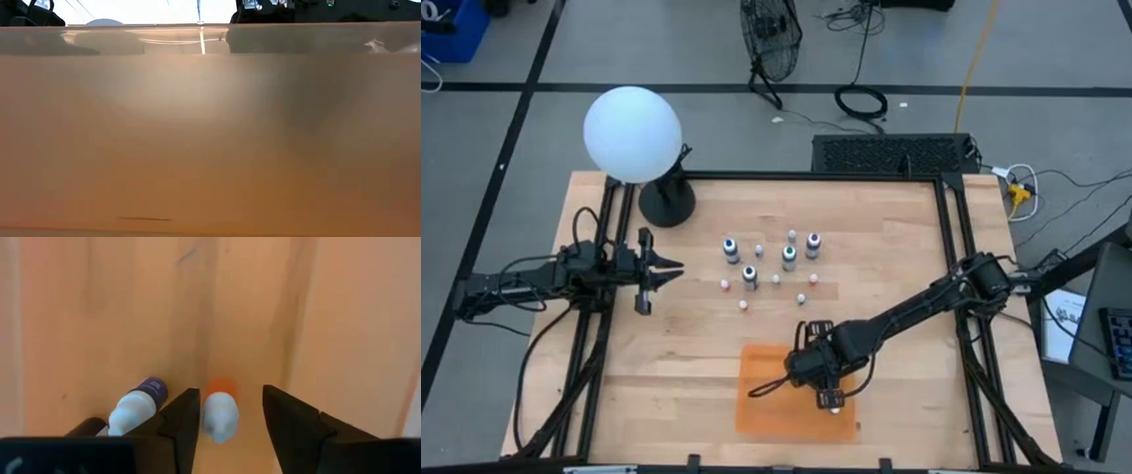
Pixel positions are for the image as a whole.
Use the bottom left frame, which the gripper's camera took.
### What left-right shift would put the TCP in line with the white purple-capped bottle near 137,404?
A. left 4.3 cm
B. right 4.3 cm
A

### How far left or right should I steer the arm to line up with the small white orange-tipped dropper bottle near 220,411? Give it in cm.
left 0.7 cm

